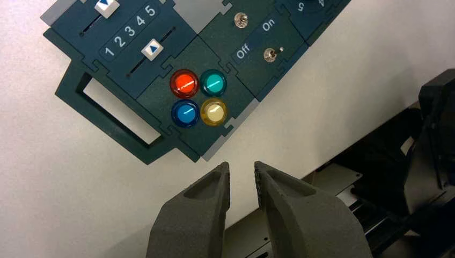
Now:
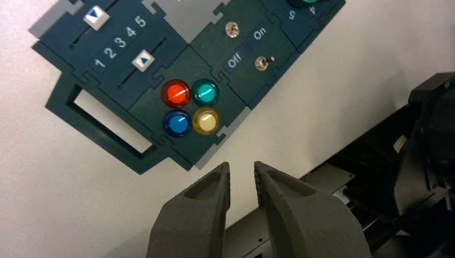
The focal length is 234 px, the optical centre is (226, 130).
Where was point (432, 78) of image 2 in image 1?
[443, 74]
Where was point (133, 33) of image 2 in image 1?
[143, 21]
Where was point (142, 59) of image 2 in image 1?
[152, 48]
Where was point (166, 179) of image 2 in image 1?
[172, 173]
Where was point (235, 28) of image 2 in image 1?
[244, 19]
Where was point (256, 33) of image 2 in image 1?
[264, 24]
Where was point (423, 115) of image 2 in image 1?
[434, 110]
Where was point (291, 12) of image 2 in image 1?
[300, 4]
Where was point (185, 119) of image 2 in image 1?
[193, 109]
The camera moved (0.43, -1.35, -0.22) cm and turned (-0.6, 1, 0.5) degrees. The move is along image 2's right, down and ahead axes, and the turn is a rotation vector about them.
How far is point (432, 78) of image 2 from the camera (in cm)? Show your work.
In image 1: (443, 74)
Lens distortion: small
Corrected for the turn = (443, 74) rotated by (0.6, -1, -0.5) degrees = (436, 70)
Disparity in y = 70 - 78 = -8 px, too small to triangulate
Estimated depth ~ 41.7 cm
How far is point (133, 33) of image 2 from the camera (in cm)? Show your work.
In image 1: (143, 21)
Lens distortion: small
Corrected for the turn = (143, 21) rotated by (0.6, -1, -0.5) degrees = (137, 18)
Disparity in y = 18 - 33 = -15 px
Pixels from centre = 18 - 130 = -112 px
Depth = (focal length * move down - pixels from centre * move ahead) / disparity = (234 * (-1.35) - (-112) * (-0.22)) / (-15) = (-315.9 - 24.64) / (-15) = -340.54 / (-15) = 22.7 cm
